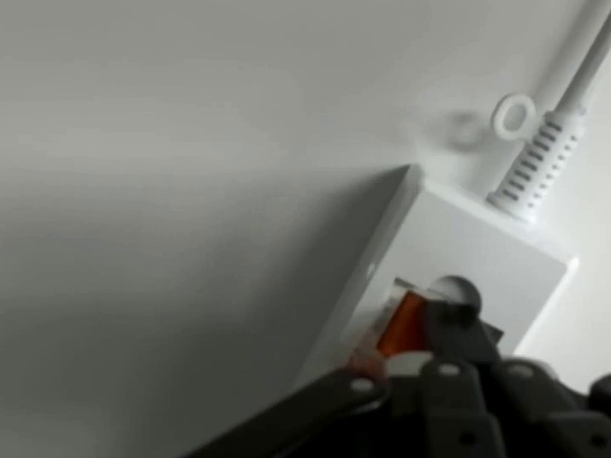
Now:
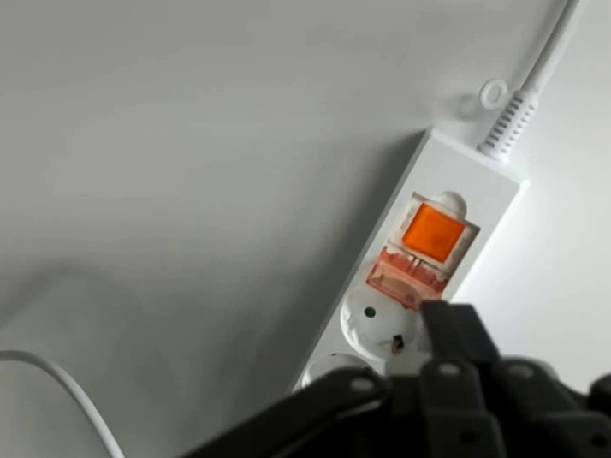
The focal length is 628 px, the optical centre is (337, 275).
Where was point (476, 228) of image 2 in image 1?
[497, 331]
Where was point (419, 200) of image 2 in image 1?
[404, 288]
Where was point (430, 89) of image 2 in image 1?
[412, 105]
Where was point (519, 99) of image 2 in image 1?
[554, 126]
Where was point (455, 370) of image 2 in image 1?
on the gripper
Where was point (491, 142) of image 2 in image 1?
[511, 192]
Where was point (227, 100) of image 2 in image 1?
[89, 117]
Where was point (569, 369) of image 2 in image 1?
out of view
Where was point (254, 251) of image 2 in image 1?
[143, 344]
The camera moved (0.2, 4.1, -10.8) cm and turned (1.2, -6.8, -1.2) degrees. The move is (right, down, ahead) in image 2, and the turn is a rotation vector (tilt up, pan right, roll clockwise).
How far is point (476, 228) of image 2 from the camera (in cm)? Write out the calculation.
Same point in image 1: (497, 331)
Lens distortion: small
Corrected for the turn = (497, 331) rotated by (-1.2, 6.8, 1.2) degrees = (578, 351)
Disparity in y = 351 - 228 = 123 px
Pixels from centre = 351 - 275 = 76 px
Depth = (focal length × move down - pixels from centre × move ahead) / disparity = (628 × 4.1 - 76 × (-10.8)) / 123 = (2574.8 - (-820.8)) / 123 = 3395.6 / 123 = 27.6 cm
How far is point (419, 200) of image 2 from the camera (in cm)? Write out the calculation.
Same point in image 1: (404, 288)
Lens distortion: small
Corrected for the turn = (404, 288) rotated by (-1.2, 6.8, 1.2) degrees = (480, 304)
Disparity in y = 304 - 200 = 104 px
Pixels from centre = 304 - 275 = 29 px
Depth = (focal length × move down - pixels from centre × move ahead) / disparity = (628 × 4.1 - 29 × (-10.8)) / 104 = (2574.8 - (-313.2)) / 104 = 2888 / 104 = 27.8 cm
